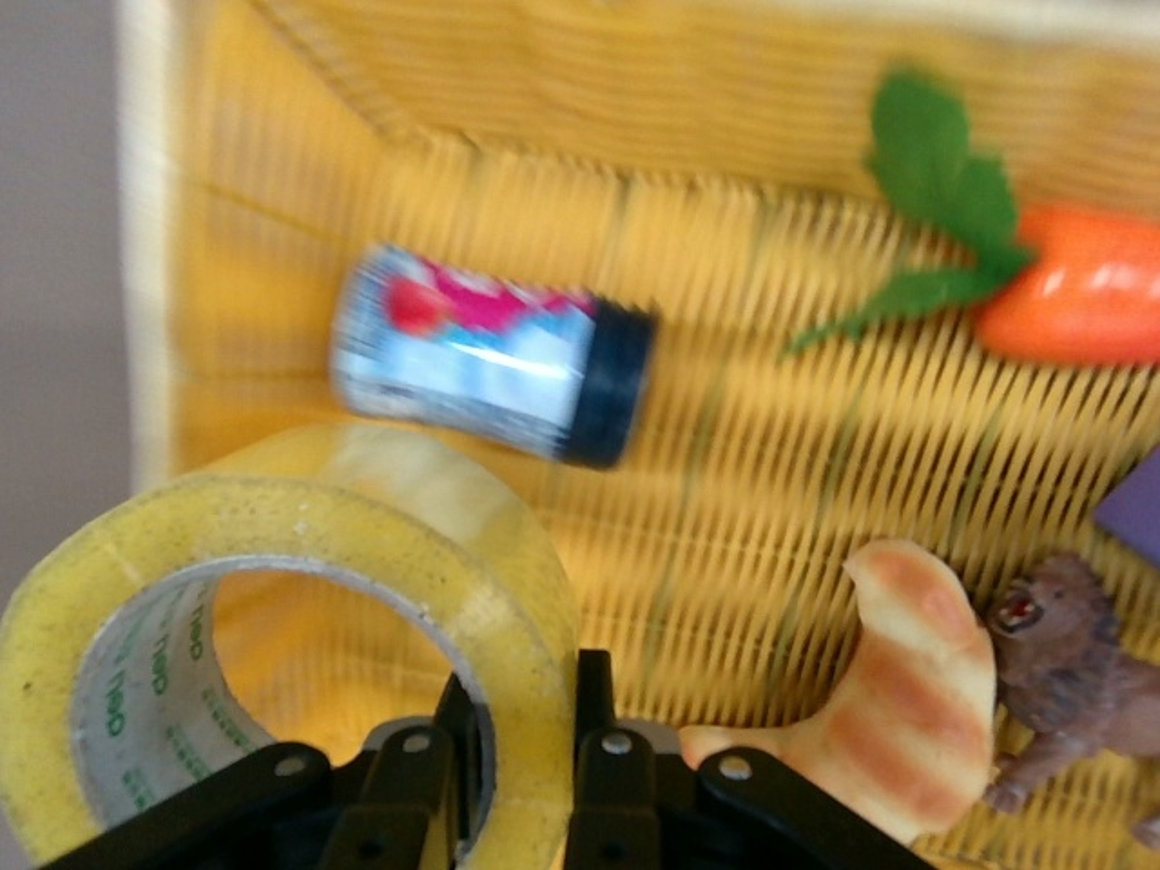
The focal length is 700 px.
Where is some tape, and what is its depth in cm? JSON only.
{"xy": [347, 546], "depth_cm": 11.5}
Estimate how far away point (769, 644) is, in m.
0.243
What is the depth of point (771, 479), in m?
0.231
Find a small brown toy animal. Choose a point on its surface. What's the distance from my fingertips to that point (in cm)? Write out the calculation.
Where the fingertips would meet: pixel (538, 693), depth ≈ 16.4 cm
Small brown toy animal: pixel (1079, 680), depth ≈ 20.7 cm
Forward = object depth − fingertip depth = 20.7 − 16.4 = 4.3 cm
Right of the fingertips ≈ 15.8 cm
Down from the fingertips ≈ 1.3 cm
Total distance = √(forward² + right² + down²) = √(4.3² + 15.8² + 1.3²) = 16.4 cm
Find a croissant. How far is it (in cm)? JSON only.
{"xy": [898, 696], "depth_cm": 21.4}
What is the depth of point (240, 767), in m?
0.109
